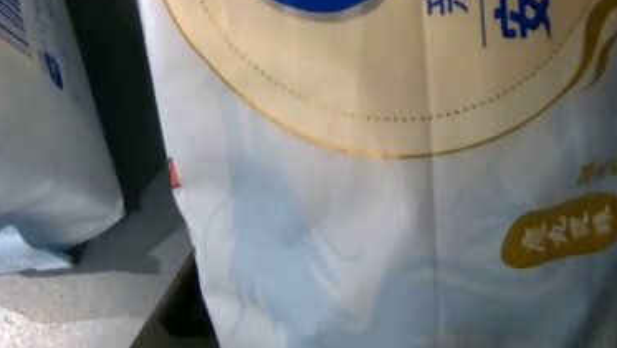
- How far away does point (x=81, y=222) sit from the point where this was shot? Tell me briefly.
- Estimated at 18.7 cm.
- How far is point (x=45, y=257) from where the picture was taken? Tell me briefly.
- Estimated at 19.0 cm.
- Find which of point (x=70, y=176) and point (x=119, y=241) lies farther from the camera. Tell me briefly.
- Looks like point (x=119, y=241).
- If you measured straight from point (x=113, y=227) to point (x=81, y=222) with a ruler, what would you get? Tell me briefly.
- Roughly 2.3 cm in a straight line.
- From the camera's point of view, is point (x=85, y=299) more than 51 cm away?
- Nope
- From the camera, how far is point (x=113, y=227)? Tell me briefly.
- Point (x=113, y=227) sits about 21.0 cm away.
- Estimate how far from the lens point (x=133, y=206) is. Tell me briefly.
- Estimated at 21.3 cm.
